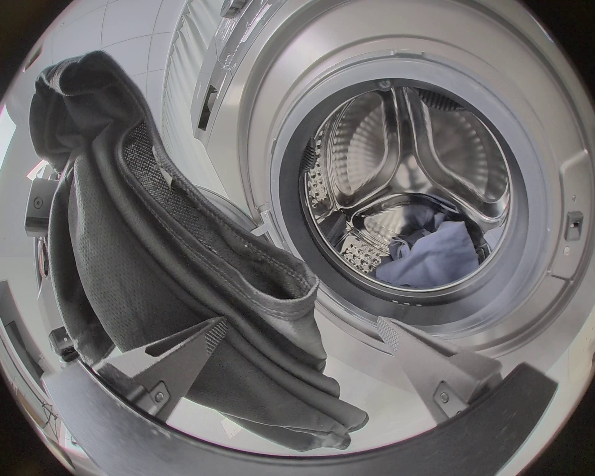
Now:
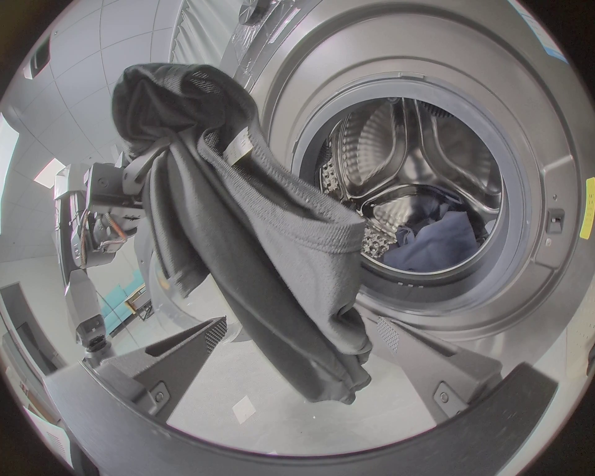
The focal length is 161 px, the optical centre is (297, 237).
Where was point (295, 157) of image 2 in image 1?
[274, 158]
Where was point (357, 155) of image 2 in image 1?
[347, 164]
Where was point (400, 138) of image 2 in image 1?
[392, 146]
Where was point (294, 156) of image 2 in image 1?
[273, 157]
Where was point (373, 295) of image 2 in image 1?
[365, 315]
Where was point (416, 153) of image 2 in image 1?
[410, 161]
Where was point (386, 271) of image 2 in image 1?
[379, 288]
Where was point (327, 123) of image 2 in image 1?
[309, 116]
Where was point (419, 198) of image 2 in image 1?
[413, 208]
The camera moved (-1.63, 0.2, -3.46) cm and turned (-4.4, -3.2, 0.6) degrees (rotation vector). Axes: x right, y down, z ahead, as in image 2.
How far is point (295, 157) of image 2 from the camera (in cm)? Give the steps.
Match in image 1: (274, 158)
Lens distortion: small
Corrected for the turn = (274, 158) rotated by (4.4, 3.2, -0.6) degrees = (281, 143)
Shift in x = 281 - 295 = -14 px
Pixels from centre = 281 - 297 = -16 px
Depth = (focal length * move right - pixels from centre * move ahead) / shift = (161 * (-1.63) - (-16) * (-3.46)) / (-14) = (-262.43 - 55.36) / (-14) = -317.79 / (-14) = 22.7 cm
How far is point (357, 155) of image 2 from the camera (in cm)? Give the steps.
Match in image 1: (347, 164)
Lens distortion: too large to triangulate
Estimated depth ≈ 45.1 cm
